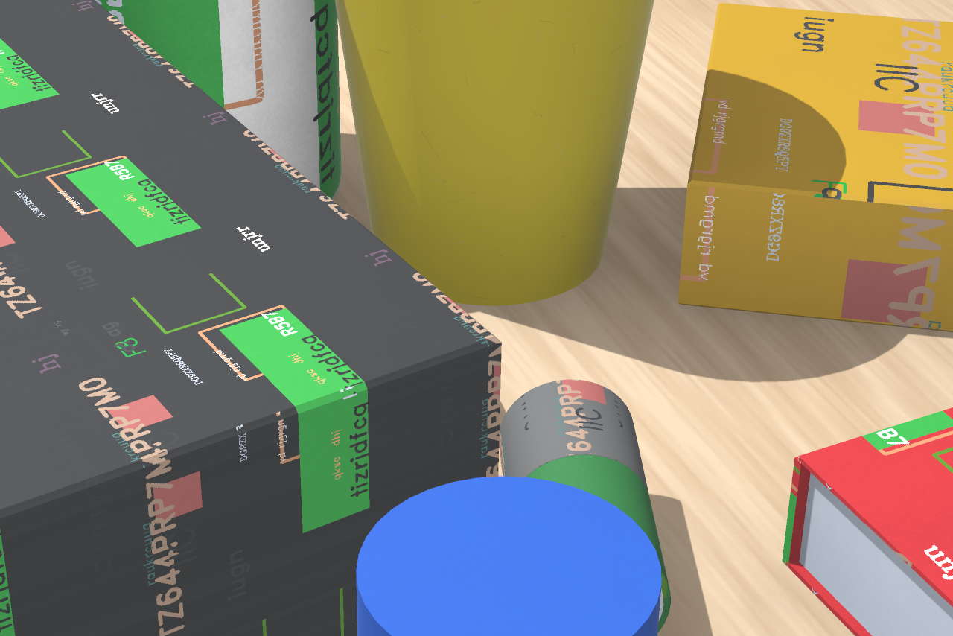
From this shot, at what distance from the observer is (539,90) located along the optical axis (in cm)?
42.0

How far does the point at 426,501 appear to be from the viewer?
0.693 ft

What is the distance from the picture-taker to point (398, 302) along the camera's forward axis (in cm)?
30.3

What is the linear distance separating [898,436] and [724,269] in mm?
85

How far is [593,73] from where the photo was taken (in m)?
0.424

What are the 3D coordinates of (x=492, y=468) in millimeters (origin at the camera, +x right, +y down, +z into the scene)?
(2, 22, 308)

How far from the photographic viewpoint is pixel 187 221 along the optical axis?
0.322m

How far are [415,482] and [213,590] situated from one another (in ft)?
0.110

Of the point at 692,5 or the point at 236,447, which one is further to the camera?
the point at 692,5

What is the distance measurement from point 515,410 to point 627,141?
0.500 ft

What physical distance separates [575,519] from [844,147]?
26.1cm

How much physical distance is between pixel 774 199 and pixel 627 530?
9.44 inches

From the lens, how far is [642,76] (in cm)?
55.3

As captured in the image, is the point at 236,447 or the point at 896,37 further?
the point at 896,37

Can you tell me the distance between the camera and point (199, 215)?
1.063 feet

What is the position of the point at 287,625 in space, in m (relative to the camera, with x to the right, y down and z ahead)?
(-0.027, 0.045, 0.299)

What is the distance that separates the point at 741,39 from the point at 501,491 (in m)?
0.305

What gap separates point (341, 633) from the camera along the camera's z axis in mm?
306

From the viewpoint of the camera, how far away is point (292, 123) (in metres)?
0.459

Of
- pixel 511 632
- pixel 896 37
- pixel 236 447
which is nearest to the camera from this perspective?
pixel 511 632

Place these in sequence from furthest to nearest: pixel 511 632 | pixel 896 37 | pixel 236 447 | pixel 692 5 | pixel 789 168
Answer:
1. pixel 692 5
2. pixel 896 37
3. pixel 789 168
4. pixel 236 447
5. pixel 511 632

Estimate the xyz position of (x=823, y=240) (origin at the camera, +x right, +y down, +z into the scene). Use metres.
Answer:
(0.074, -0.017, 0.441)
